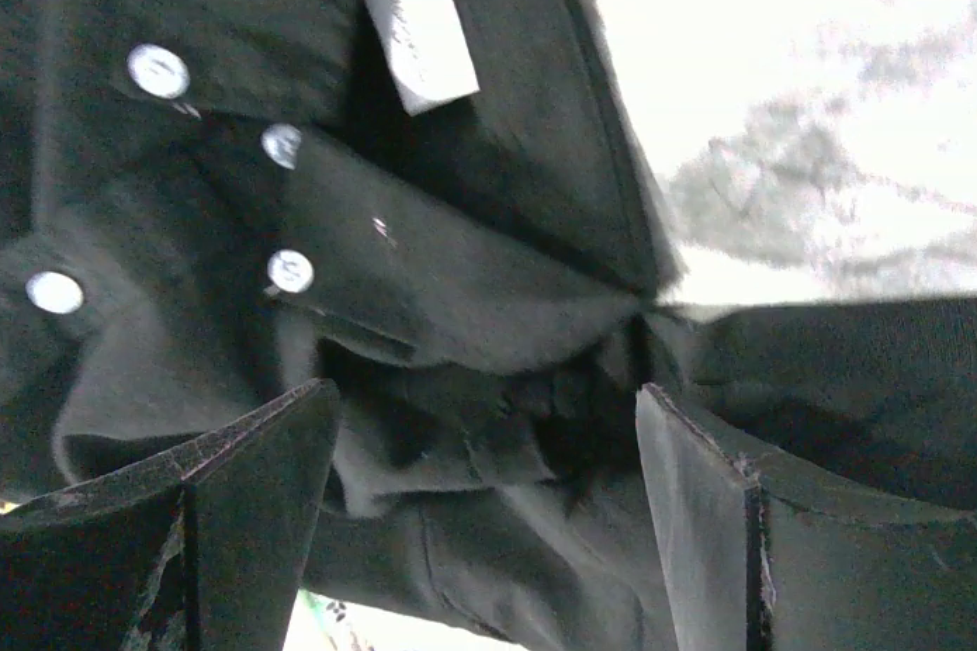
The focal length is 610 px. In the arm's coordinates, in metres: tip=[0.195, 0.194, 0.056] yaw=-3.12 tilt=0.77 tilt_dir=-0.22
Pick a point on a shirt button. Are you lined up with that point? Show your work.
Shirt button: at (159, 71)
Going straight down, the gripper lands at: (553, 340)
Gap right in the picture ≈ -0.099 m
Gap up in the picture ≈ 0.059 m
Picture right, in the arm's axes = (cos(yaw), sin(yaw)) = (cos(-3.12), sin(-3.12)) = (-1.000, -0.022)
Picture up, in the arm's axes = (-sin(yaw), cos(yaw)) = (0.022, -1.000)
Move = gap right · picture right + gap up · picture up = -0.099 · (-1.000, -0.022) + 0.059 · (0.022, -1.000) = (0.100, -0.057) m
Goal = tip + move = (0.195, 0.194) + (0.100, -0.057) = (0.295, 0.137) m
Distance to move = √(0.100² + (-0.057)²) = 0.115 m
Lined up (within 0.02 m)? 0.115 ≥ 0.02, so no
